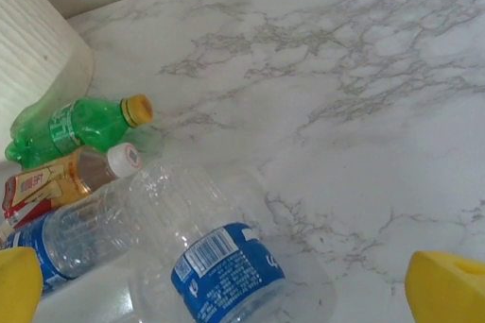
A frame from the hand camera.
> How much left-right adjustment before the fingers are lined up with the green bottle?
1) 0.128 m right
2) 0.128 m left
2
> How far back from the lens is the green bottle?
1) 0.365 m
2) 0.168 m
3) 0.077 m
1
